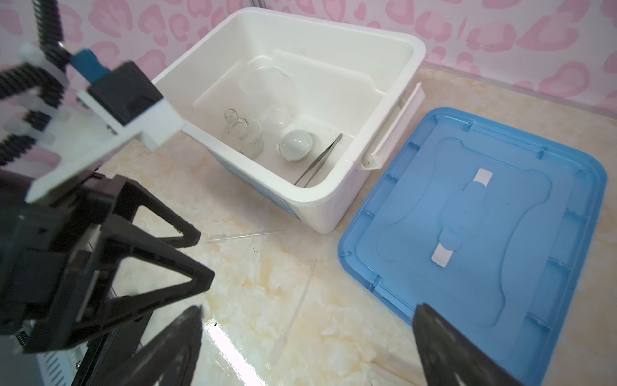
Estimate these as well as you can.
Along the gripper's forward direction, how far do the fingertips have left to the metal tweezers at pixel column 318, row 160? Around 13 inches.
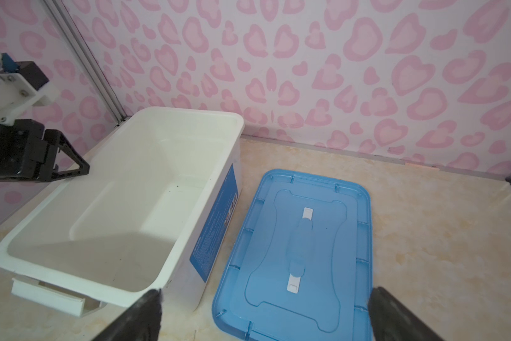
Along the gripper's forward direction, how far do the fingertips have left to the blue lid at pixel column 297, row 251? Around 9 inches.
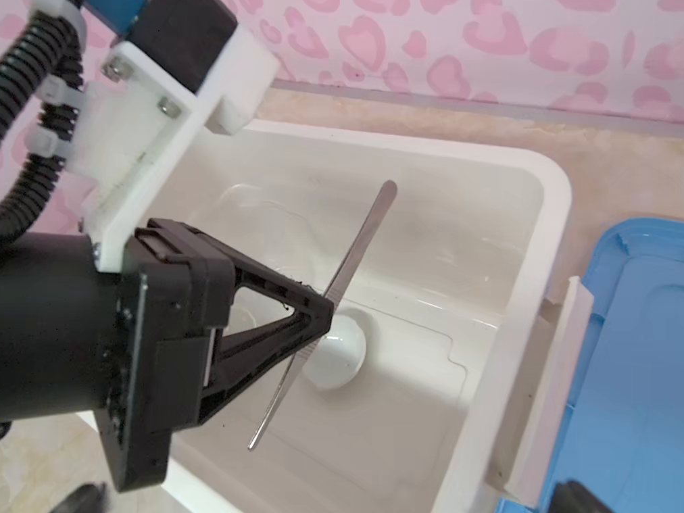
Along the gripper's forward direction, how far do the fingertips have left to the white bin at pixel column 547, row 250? Around 5 inches.
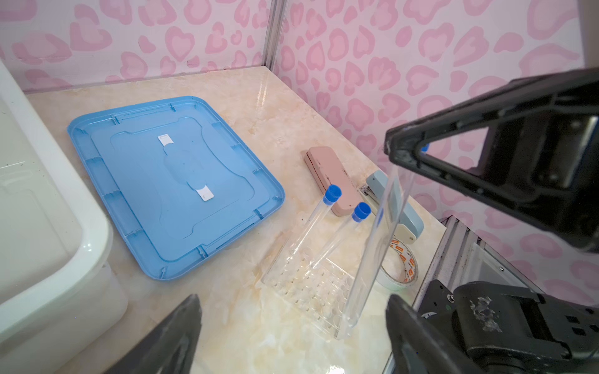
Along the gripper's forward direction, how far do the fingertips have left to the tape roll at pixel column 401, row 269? Around 9 inches.
